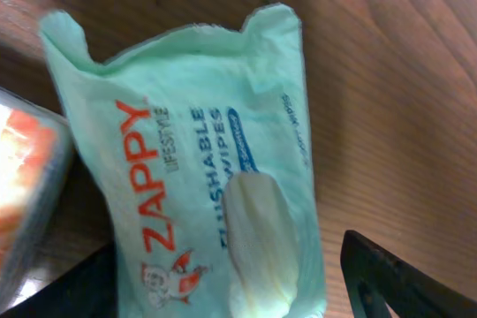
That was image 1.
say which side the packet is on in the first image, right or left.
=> left
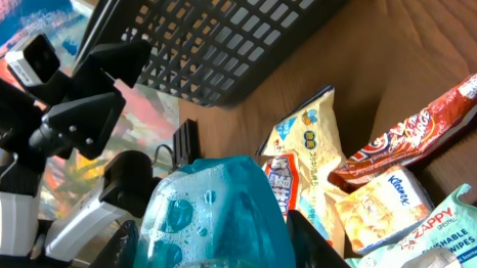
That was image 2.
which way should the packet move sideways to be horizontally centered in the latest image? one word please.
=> left
